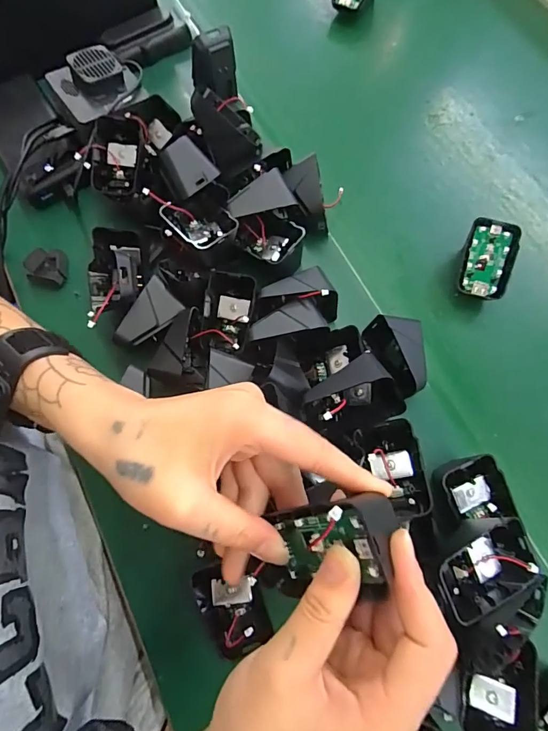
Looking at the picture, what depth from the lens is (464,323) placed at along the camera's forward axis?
0.394m

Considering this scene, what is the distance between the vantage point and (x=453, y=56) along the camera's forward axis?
0.629m

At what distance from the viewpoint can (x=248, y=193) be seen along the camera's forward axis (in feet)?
1.241

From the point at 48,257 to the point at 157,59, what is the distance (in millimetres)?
272

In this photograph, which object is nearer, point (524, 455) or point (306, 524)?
point (306, 524)

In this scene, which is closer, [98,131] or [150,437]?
[150,437]

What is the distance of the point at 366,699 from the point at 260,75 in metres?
0.834

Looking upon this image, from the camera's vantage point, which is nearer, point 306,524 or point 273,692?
point 273,692

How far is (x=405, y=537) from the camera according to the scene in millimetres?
189

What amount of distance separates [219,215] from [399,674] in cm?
34.6

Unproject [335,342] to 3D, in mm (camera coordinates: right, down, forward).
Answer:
(51, -19, 352)

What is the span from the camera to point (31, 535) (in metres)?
0.268

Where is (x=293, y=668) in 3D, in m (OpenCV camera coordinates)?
(0.008, 0.124, 0.173)

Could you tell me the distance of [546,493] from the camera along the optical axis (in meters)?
0.355

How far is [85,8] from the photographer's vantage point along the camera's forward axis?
1.481ft

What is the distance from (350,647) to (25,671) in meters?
0.167

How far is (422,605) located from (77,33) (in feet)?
1.982

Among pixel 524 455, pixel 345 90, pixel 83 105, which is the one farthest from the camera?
pixel 345 90

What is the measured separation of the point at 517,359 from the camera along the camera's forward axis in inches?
15.20

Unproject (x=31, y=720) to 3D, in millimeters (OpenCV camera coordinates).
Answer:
(-118, 172, 205)

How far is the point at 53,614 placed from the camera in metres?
0.278

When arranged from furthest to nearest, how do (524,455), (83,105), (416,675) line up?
(83,105) → (524,455) → (416,675)

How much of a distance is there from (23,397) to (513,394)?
0.387 meters
